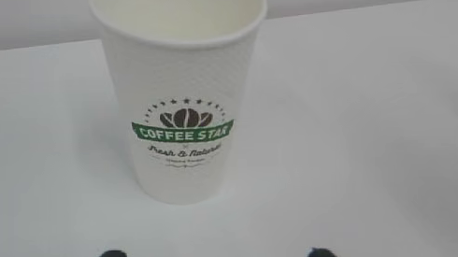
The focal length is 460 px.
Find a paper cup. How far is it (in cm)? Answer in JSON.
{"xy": [180, 24], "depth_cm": 27.0}
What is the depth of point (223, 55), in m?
0.20
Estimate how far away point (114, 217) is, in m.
0.27
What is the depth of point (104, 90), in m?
0.37
